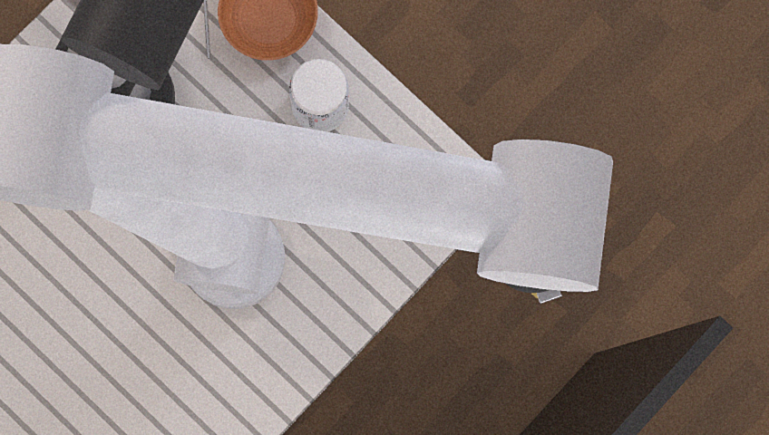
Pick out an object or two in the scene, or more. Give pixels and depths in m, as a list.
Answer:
- jar (319, 95): 1.768 m

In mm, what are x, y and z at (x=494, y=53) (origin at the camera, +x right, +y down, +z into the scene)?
(189, -282, 2543)

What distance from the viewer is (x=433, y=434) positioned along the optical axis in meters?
2.450

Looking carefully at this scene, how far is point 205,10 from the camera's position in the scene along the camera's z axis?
1.890 m

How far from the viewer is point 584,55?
254.7 centimetres

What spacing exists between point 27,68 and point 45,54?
16 mm

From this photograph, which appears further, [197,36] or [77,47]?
[197,36]

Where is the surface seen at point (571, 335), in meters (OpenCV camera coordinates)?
(0.313, 0.198, 2.479)

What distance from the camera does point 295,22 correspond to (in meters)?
1.891

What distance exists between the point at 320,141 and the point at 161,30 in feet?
0.801

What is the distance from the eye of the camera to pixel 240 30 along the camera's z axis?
1.884 meters

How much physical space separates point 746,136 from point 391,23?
638 mm

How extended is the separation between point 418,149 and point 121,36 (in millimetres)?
298

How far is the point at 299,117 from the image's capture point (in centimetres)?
182.1

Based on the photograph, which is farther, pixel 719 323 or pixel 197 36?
pixel 197 36

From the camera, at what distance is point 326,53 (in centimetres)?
189.1

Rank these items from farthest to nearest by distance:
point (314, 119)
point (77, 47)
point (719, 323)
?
point (314, 119) > point (719, 323) > point (77, 47)

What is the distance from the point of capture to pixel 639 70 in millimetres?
2546
